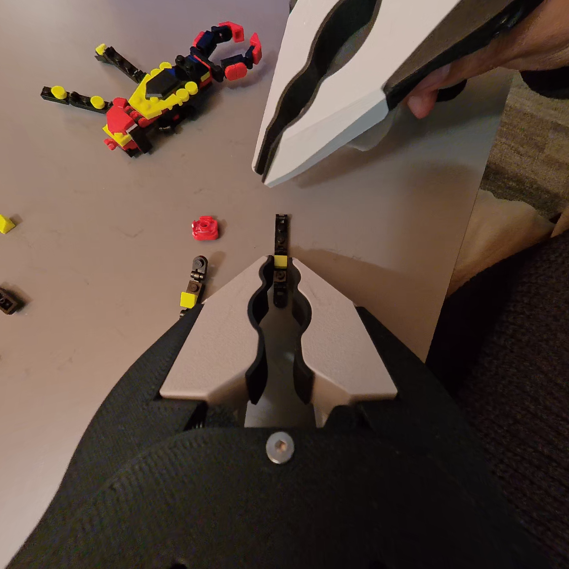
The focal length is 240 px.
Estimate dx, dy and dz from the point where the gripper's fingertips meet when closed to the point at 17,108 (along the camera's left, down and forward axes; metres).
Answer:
(0.192, -0.112, 0.019)

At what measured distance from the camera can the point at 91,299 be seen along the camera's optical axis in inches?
5.71

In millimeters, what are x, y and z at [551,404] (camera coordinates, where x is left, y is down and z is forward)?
(-116, 52, 103)

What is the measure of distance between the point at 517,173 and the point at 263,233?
1397 millimetres

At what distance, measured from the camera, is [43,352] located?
0.137 metres

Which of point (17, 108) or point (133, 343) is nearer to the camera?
point (133, 343)

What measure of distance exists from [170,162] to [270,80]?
10.3 cm

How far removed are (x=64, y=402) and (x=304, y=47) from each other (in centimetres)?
21.3

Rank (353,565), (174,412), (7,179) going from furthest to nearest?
1. (7,179)
2. (174,412)
3. (353,565)

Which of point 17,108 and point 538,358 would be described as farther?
point 17,108

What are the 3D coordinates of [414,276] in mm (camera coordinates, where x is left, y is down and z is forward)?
(-85, -5, 157)

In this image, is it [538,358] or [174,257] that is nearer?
[538,358]

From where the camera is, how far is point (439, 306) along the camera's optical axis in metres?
0.153

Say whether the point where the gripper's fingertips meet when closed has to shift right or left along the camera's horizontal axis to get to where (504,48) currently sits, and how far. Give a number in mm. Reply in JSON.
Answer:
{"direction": "right", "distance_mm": 93}

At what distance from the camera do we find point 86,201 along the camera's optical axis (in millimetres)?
159

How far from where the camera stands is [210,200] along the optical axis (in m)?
0.163

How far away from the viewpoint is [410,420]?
5.9 centimetres

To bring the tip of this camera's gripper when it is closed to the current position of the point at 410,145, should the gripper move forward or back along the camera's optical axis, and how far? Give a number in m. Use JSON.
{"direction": "forward", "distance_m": 0.026}

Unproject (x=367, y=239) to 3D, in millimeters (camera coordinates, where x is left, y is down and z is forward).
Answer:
(-56, -30, 161)

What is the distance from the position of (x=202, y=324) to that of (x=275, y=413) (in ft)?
0.264

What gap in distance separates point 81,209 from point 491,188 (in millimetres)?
1350

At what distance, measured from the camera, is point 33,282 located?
0.478 ft

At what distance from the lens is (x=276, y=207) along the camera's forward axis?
16.4 cm

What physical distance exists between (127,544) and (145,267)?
139mm

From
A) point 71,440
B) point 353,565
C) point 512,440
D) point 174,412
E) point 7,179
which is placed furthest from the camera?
point 7,179

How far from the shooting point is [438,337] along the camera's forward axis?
0.509 feet

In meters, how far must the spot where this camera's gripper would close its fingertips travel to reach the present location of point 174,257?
0.070
